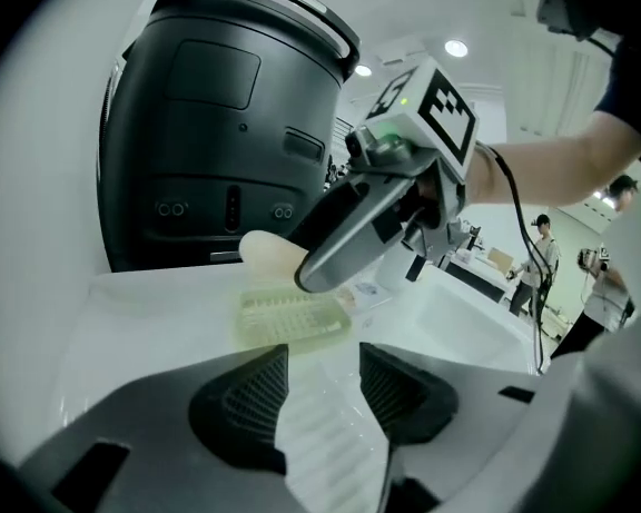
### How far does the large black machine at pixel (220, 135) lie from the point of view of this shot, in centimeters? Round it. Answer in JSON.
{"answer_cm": 24}

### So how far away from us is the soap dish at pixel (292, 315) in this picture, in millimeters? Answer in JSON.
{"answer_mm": 177}

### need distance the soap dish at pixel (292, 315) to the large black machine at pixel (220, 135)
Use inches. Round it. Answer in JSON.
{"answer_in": 13}

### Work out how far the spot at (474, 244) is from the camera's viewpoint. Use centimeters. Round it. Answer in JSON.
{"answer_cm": 119}

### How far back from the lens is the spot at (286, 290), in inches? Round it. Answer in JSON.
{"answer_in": 8}

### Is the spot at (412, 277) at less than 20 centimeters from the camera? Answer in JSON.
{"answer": false}

